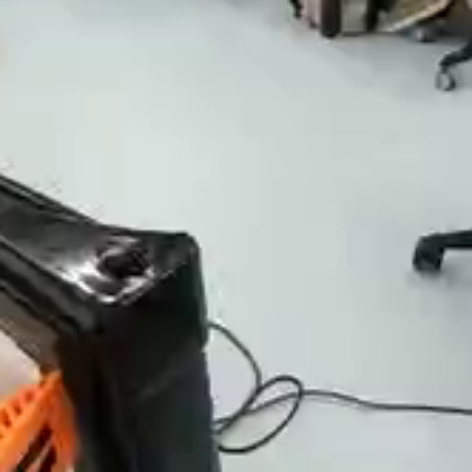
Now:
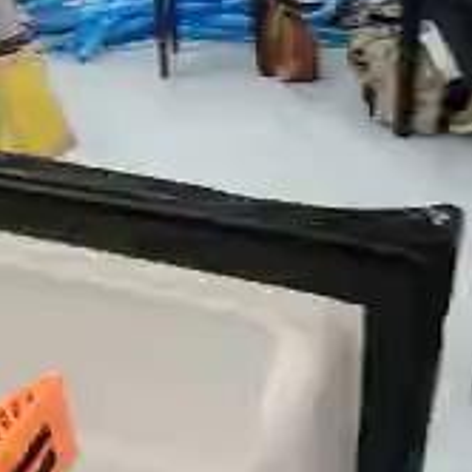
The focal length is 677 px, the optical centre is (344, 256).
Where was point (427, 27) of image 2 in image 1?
out of view
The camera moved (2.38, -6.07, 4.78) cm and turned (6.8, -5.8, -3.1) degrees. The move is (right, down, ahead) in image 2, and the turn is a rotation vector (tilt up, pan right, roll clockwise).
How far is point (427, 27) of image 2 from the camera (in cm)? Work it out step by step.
In image 1: out of view, so can't triangulate
Depth ≈ 235.1 cm
